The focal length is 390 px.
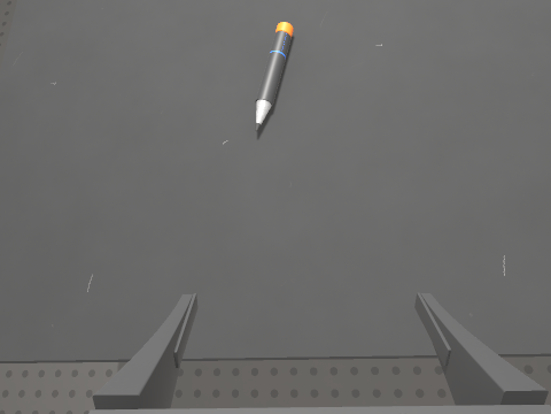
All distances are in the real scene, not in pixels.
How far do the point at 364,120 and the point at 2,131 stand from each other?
0.372 metres

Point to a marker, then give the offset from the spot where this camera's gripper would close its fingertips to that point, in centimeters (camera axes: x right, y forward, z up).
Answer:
(272, 71), offset (-1.4, 21.6, 16.0)

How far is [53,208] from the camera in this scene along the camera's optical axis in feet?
1.235

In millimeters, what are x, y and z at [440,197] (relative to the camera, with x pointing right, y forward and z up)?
(135, 312, 8)

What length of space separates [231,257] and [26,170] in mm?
234

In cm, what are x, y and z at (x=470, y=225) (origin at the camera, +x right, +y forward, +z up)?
(15.4, 30.1, -1.5)

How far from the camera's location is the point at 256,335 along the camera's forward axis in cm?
30.7

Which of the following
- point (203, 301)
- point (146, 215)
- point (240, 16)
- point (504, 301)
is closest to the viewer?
point (504, 301)

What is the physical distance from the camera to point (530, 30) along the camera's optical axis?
342mm

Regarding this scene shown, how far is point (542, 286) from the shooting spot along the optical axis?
279 millimetres

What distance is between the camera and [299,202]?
0.333 m

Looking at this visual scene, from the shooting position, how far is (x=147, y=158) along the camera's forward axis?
0.375 metres

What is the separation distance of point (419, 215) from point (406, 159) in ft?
0.166

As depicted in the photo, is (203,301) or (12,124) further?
(12,124)

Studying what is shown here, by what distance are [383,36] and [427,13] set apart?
48 millimetres

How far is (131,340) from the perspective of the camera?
1.063 ft

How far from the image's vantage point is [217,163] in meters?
0.359
